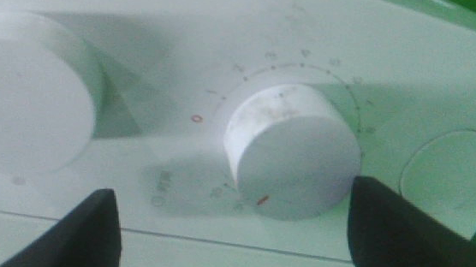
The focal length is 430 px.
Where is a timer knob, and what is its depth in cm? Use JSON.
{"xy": [292, 152], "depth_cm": 11.3}
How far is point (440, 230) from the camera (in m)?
0.093
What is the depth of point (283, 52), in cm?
11.5
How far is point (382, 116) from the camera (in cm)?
12.8
